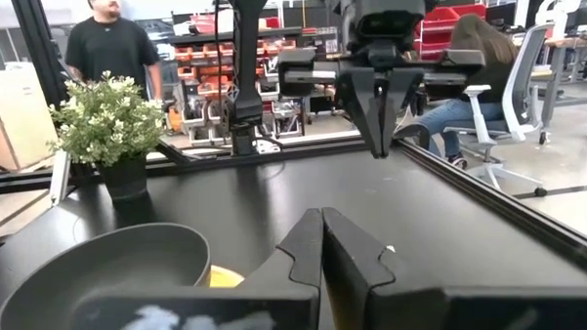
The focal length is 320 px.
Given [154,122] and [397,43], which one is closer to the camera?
[397,43]

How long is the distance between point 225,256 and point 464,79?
1.065ft

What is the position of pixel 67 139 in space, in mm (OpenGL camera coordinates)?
(-348, 40, -479)

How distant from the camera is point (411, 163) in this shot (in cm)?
63.7

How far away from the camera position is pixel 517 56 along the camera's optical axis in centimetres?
171.8

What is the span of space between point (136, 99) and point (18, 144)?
342.9 centimetres

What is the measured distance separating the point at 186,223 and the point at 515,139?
185.9 cm

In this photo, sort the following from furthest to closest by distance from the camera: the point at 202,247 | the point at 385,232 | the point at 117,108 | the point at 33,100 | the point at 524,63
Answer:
the point at 33,100 → the point at 524,63 → the point at 117,108 → the point at 385,232 → the point at 202,247

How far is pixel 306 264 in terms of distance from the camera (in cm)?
6.6

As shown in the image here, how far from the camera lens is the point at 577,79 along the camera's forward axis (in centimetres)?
361.6

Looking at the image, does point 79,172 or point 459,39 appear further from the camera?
point 459,39

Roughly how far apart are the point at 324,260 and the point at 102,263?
0.928 ft

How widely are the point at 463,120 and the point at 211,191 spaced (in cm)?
176.3

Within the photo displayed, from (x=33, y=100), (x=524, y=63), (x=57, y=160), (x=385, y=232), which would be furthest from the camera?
(x=33, y=100)

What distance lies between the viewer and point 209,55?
2.049 m

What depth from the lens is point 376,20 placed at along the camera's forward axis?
0.851ft

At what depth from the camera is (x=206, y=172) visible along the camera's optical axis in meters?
0.664

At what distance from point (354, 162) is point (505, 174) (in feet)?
6.562

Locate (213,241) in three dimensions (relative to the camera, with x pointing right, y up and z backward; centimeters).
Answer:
(-10.7, -10.3, -42.1)

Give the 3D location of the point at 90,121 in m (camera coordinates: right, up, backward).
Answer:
(-0.308, 0.066, -0.472)

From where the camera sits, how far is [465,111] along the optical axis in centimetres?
184.7

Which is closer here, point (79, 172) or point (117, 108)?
point (117, 108)

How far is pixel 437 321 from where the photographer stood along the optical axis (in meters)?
0.038
